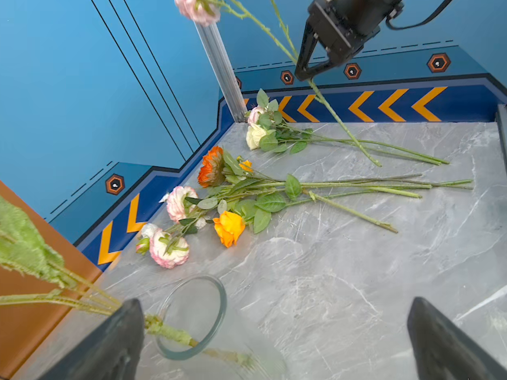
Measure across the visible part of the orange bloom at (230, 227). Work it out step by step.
Physical size ≈ 5.5 cm
Endpoints: (223, 213), (237, 240)
Size in the image = √((237 - 223)² + (240 - 213)²) = 30 px
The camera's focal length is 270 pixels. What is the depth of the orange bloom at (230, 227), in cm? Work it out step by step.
Depth = focal length × physical size / size in the image = 270 × 5.5 / 30 = 49.5 cm
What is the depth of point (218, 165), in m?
0.599
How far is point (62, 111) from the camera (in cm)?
53.4
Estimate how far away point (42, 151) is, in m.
0.511
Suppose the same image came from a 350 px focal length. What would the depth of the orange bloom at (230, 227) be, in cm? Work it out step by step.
Depth = focal length × physical size / size in the image = 350 × 5.5 / 30 = 64.2 cm
